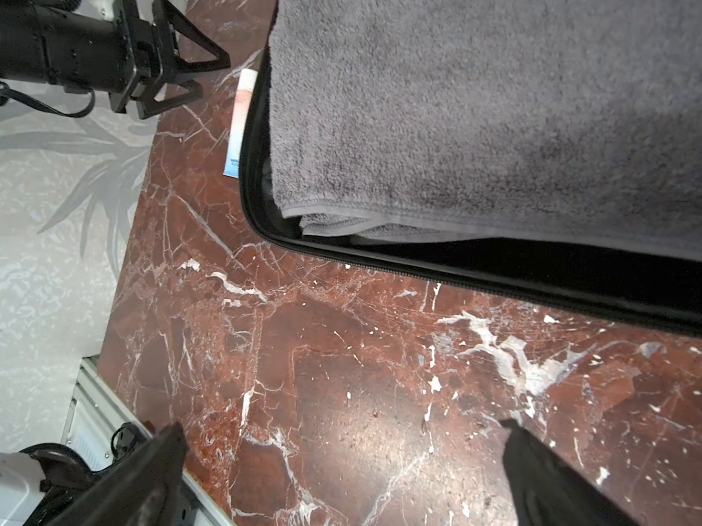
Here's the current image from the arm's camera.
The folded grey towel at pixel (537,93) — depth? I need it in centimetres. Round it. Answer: 15 centimetres
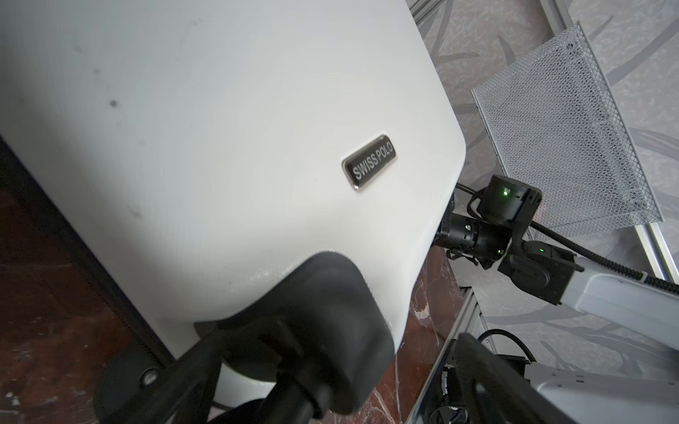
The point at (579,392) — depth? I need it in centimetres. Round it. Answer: 32 centimetres
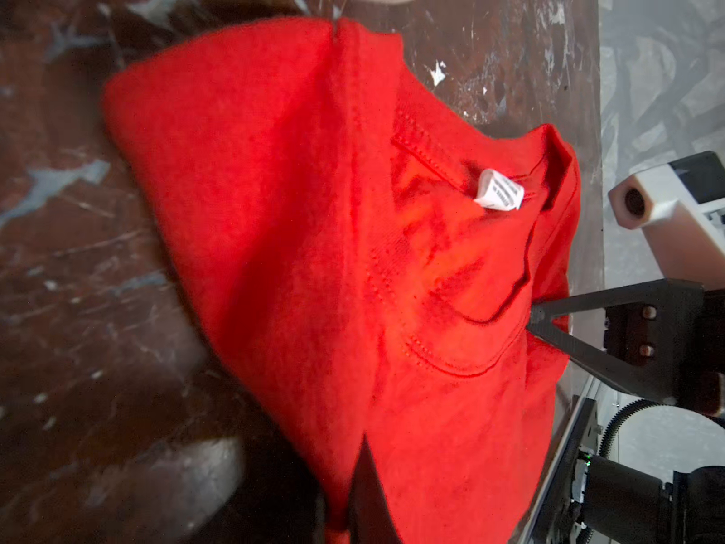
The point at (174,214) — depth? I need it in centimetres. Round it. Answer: 7 centimetres
